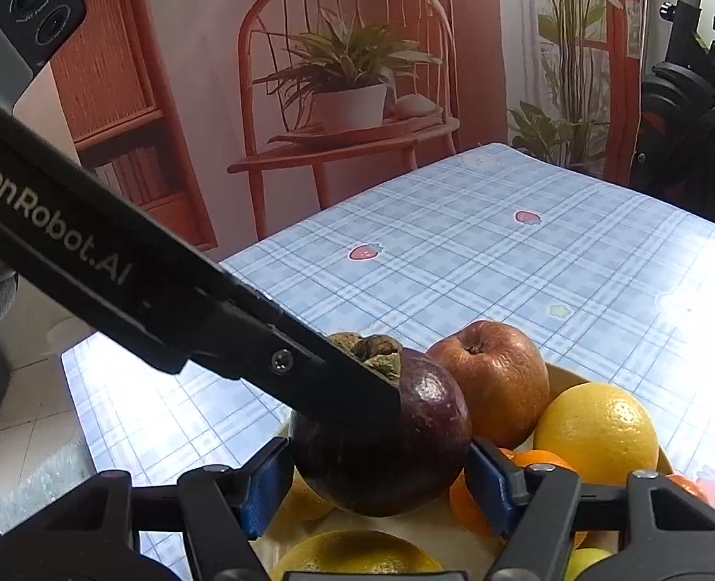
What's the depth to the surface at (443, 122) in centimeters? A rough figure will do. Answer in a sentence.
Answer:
From the viewpoint of this photo, the surface at (443, 122) is 88 cm away.
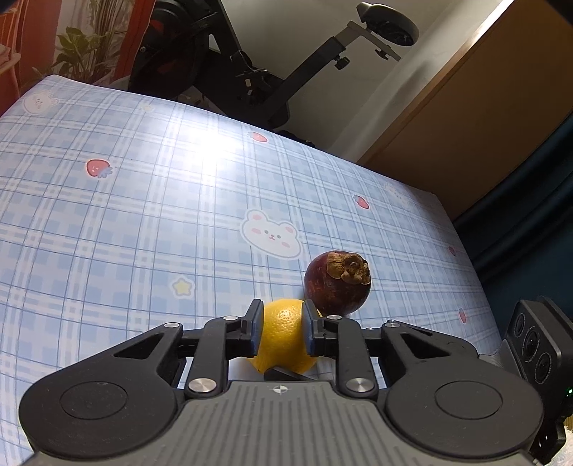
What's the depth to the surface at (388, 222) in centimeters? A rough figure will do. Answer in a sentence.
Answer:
From the viewpoint of this photo, the surface at (388, 222) is 38 cm away.
